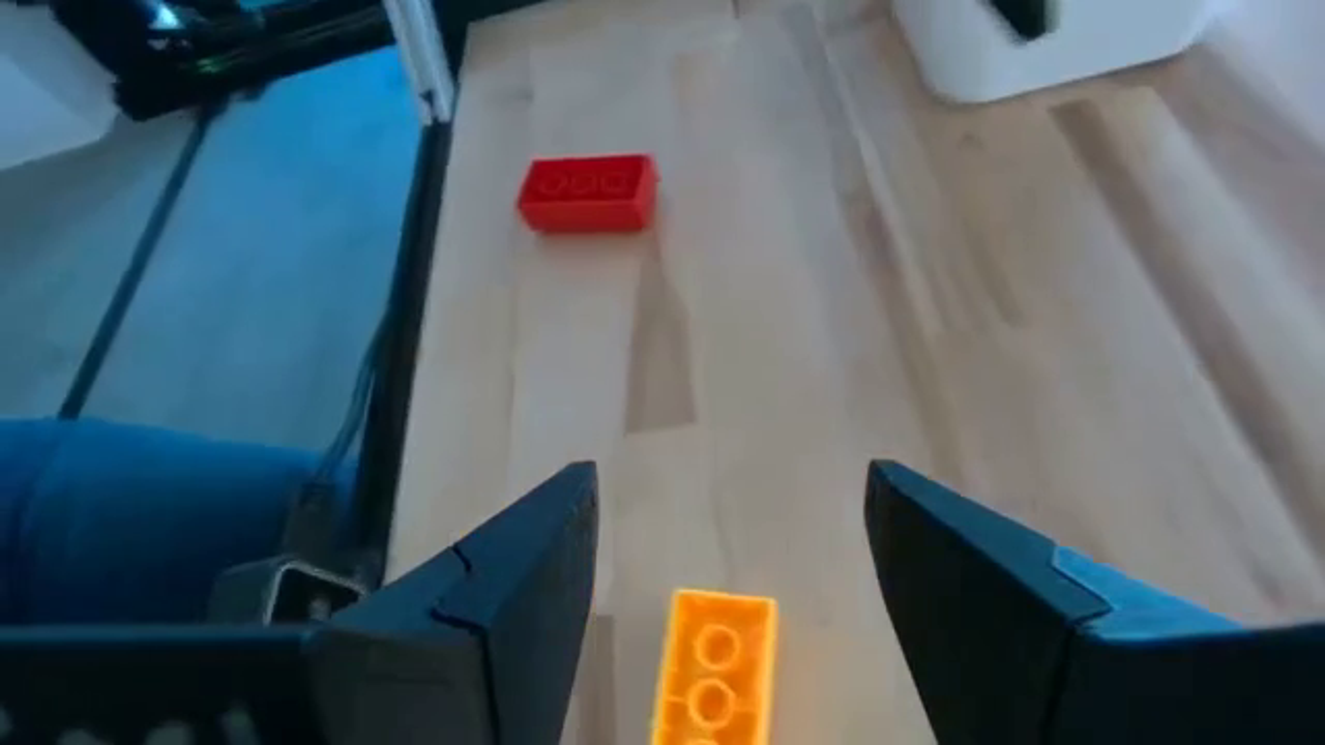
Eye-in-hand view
(1) width of the red block at column 586, row 195 less than 8 cm?
Solution: Yes.
(2) What should the robot do to move the red block at column 586, row 195 to where the orange block at column 715, row 675 is? Give the distances along the camera's left/right, up/down and forward/back.
Solution: Right by 5.5 cm / down by 17.6 cm / back by 12.5 cm.
